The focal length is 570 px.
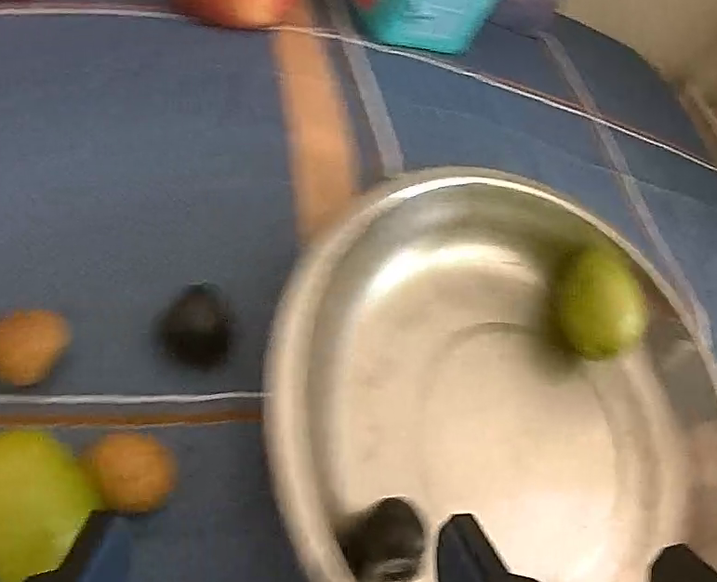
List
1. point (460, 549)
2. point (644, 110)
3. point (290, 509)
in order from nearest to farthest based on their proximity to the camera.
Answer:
point (460, 549) < point (290, 509) < point (644, 110)

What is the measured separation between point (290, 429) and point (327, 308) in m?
0.052

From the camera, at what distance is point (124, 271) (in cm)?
19.8

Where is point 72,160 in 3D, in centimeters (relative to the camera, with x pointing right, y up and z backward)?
(-11.7, 5.8, -21.2)

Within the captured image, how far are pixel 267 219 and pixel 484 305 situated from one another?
10.3cm

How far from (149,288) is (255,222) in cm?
5.2

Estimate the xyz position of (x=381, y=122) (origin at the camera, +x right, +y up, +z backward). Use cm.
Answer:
(1.3, 8.6, -28.3)

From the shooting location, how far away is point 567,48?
1.501ft

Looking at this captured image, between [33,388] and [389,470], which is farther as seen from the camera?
[389,470]

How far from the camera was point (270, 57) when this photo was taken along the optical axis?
0.287 m

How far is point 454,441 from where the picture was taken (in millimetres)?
217

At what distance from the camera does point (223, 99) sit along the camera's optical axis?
10.07 inches

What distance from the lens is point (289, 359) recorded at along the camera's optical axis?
0.563 ft

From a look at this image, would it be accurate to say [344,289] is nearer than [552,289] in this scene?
Yes

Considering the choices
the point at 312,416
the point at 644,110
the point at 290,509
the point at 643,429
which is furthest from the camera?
the point at 644,110

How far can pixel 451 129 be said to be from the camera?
30.4cm

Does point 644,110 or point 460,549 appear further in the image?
point 644,110

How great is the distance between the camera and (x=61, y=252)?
0.193 metres

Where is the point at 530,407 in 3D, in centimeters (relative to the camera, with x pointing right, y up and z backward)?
(7.7, -4.9, -23.9)

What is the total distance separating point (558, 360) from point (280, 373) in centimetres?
15.0

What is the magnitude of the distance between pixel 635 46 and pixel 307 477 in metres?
0.604

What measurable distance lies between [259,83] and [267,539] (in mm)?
211

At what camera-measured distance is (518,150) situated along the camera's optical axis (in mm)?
322
